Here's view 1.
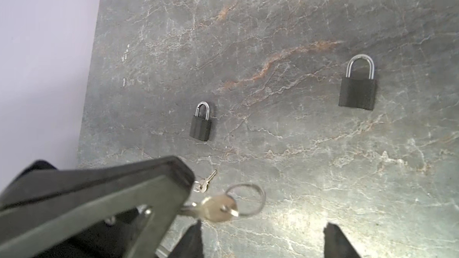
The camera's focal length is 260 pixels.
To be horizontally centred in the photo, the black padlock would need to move left.
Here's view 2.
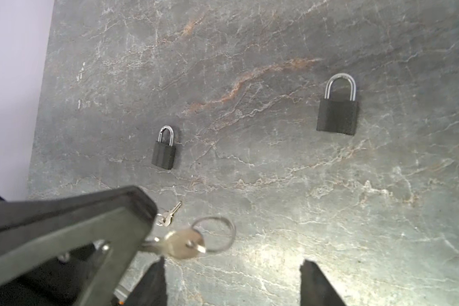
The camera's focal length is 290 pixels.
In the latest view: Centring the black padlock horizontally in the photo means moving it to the left.
